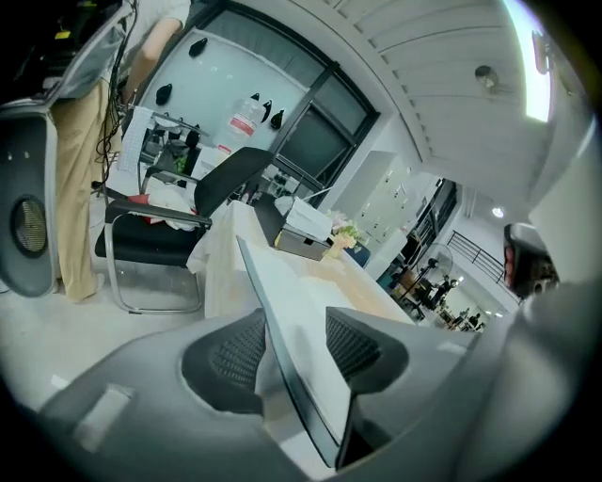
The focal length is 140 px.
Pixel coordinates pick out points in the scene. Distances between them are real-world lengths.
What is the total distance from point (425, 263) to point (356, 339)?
722.3 centimetres

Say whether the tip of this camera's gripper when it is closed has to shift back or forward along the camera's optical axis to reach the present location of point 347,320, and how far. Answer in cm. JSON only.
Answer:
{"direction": "back", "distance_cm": 3.0}

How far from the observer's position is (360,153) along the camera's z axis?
1.66 metres

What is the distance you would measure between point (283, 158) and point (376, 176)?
1086 millimetres

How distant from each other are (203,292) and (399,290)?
4265mm

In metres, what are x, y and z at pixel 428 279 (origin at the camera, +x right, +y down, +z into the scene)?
(5.692, 1.763, 4.780)

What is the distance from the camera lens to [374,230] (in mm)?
1663

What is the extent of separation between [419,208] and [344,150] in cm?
230.3

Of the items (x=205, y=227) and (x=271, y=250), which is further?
(x=205, y=227)

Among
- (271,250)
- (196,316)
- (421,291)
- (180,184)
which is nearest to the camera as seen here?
(271,250)

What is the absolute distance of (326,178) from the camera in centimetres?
195.4

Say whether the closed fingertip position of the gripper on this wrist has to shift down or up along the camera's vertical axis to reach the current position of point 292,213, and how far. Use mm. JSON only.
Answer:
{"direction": "up", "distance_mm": 122}

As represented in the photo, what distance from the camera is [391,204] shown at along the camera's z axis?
1.55 m

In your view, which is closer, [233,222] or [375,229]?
[233,222]

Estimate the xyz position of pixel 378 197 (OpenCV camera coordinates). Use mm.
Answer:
(892, -458, 1412)

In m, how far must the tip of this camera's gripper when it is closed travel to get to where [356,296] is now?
0.37

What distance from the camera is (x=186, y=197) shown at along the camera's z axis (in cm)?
95.4

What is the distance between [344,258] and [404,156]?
2.32m

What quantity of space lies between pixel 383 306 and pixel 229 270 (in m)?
0.53

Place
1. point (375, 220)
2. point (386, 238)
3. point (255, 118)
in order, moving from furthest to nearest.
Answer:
point (386, 238) > point (375, 220) > point (255, 118)

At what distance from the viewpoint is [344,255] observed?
2.564 ft

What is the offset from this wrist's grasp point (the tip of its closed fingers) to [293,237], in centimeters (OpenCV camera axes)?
(-1.8, -5.6, 25.9)

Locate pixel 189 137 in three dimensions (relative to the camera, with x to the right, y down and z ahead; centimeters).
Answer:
(-114.6, -107.2, 110.0)

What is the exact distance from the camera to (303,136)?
1.59 metres

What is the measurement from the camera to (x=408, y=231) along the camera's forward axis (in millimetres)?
2911

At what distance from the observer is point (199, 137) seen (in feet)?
3.85

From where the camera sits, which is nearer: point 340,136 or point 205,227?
point 205,227
